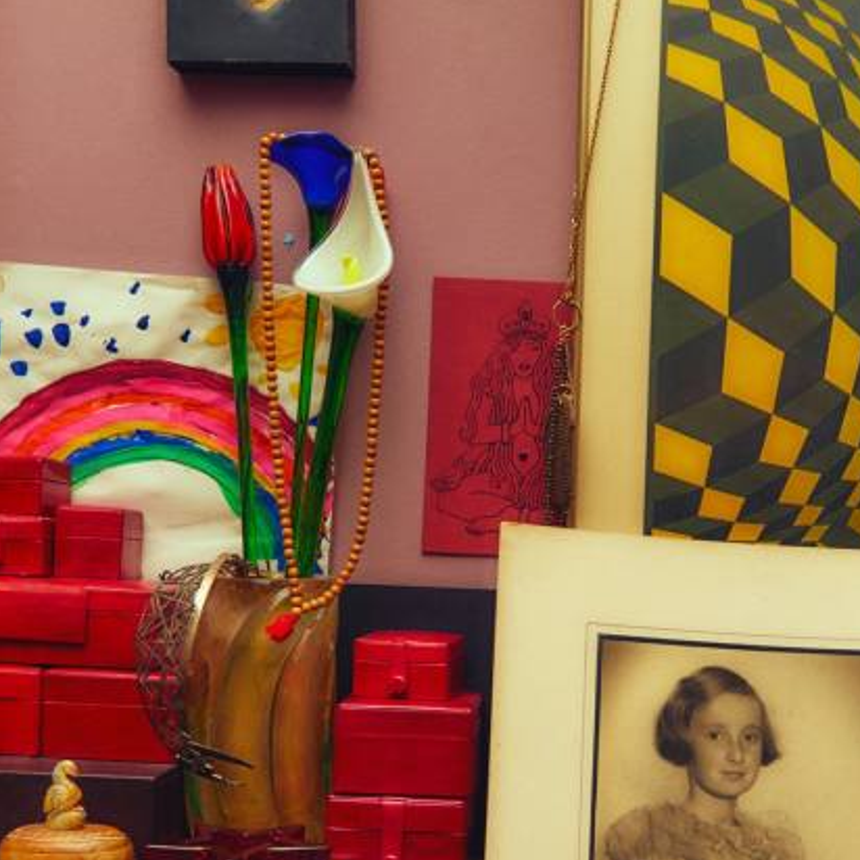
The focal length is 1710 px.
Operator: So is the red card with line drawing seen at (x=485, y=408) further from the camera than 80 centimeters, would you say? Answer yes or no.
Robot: Yes
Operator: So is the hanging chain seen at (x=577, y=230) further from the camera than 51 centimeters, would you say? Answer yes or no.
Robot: Yes
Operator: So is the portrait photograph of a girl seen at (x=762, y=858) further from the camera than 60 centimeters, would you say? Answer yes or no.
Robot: Yes
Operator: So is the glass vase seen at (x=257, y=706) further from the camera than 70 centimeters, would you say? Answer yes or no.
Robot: Yes
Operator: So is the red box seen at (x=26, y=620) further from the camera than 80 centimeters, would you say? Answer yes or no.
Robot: Yes
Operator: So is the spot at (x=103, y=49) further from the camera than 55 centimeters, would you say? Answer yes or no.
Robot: Yes
